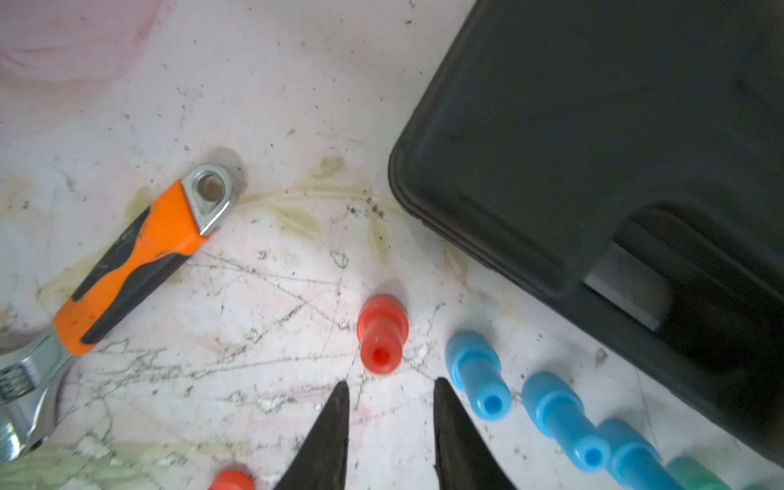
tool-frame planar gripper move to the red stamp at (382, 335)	Left by 0.3 cm / up by 0.4 cm.
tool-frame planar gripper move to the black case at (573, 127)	Right by 5.1 cm / up by 8.0 cm.
